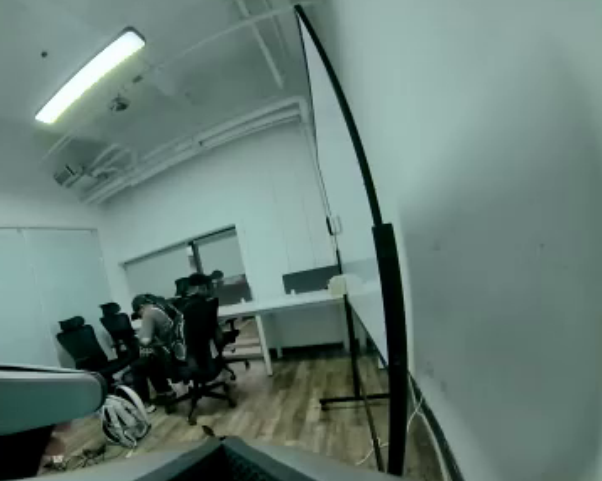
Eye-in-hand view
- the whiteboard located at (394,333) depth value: 19 inches
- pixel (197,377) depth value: 67 inches
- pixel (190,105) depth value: 128 inches
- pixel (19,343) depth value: 62 inches
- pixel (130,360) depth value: 89 inches
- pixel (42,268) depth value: 87 inches
